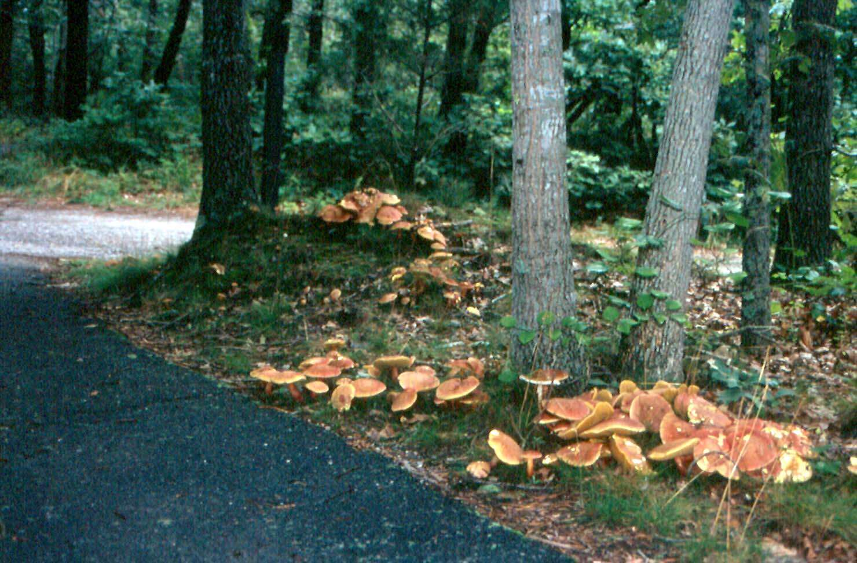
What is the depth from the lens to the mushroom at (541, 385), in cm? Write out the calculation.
Opposite edges: (536, 397), (568, 374)
Actual size parallel to the image plane ≈ 23.6 cm
Size in pixels = √((568 − 536)² + (397 − 374)²) = 39 px
Focal length ≈ 790 px
Depth = focal length × actual size ÷ size in pixels = 790 × 23.6 ÷ 39 = 478.1 cm
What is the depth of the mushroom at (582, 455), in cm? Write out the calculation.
Opposite edges: (555, 456), (604, 448)
Actual size parallel to the image plane ≈ 25.7 cm
Size in pixels = √((604 − 555)² + (456 − 448)²) = 50 px
Depth = focal length × actual size ÷ size in pixels = 790 × 25.7 ÷ 50 = 406.1 cm
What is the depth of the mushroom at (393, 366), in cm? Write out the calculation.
Opposite edges: (371, 365), (414, 361)
Actual size parallel to the image plane ≈ 29.1 cm
Size in pixels = √((414 − 371)² + (365 − 361)²) = 43 px
Depth = focal length × actual size ÷ size in pixels = 790 × 29.1 ÷ 43 = 534.6 cm
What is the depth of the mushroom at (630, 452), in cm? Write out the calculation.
Opposite edges: (611, 435), (648, 474)
Actual size parallel to the image plane ≈ 27.2 cm
Size in pixels = √((648 − 611)² + (474 − 435)²) = 54 px
Depth = focal length × actual size ÷ size in pixels = 790 × 27.2 ÷ 54 = 397.9 cm
